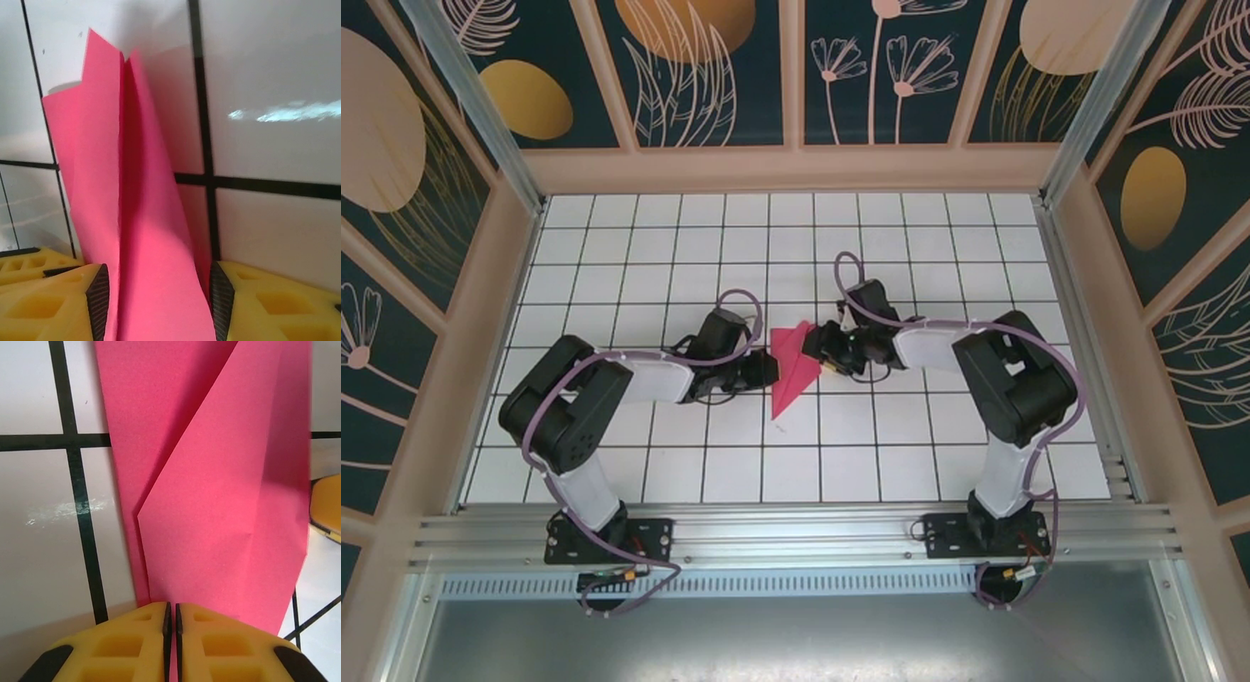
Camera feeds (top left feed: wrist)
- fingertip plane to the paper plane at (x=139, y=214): 2.2 centimetres
